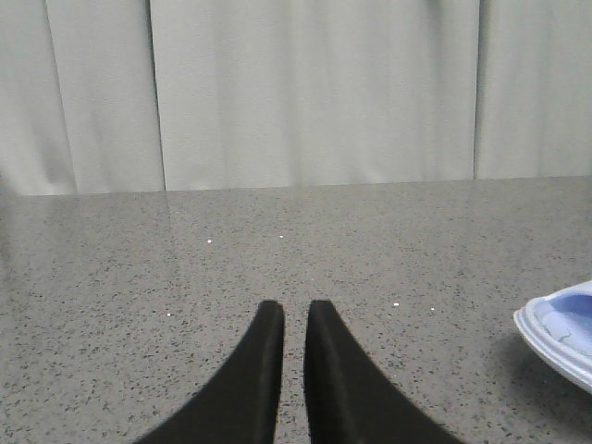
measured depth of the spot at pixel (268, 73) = 60.6 cm
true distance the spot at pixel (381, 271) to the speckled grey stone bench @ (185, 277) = 16.8 cm
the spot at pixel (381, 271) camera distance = 39.0 cm
